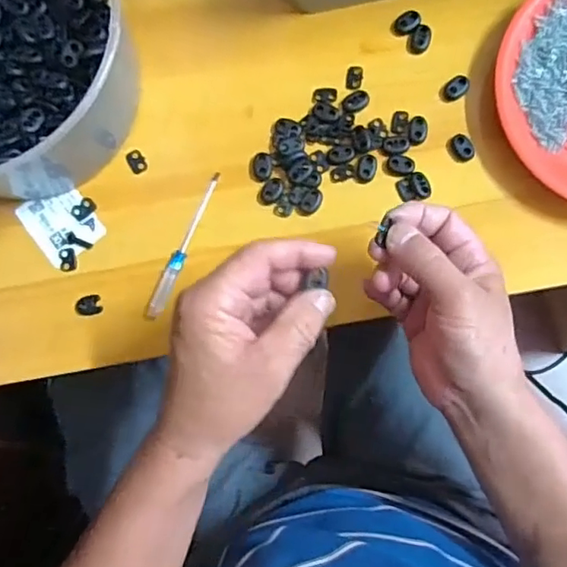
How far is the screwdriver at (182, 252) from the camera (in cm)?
43.3
